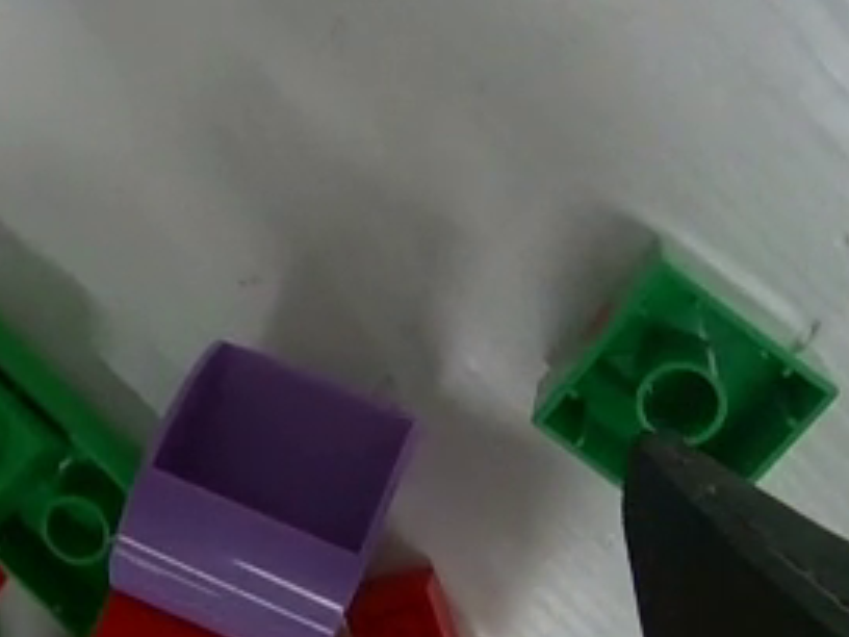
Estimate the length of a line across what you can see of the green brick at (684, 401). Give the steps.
True size ≈ 3.3 cm
Edges: (590, 332), (769, 464)
Apparent size = √((769 − 590)² + (464 − 332)²) = 222 px
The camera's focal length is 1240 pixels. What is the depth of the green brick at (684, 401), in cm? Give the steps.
Distance = focal length × true size / apparent size = 1240 × 3.3 / 222 = 18.4 cm
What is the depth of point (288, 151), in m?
0.205
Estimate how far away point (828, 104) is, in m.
0.186
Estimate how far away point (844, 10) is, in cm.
18.2
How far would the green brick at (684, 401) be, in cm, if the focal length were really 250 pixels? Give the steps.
Distance = focal length × true size / apparent size = 250 × 3.3 / 222 = 3.7 cm
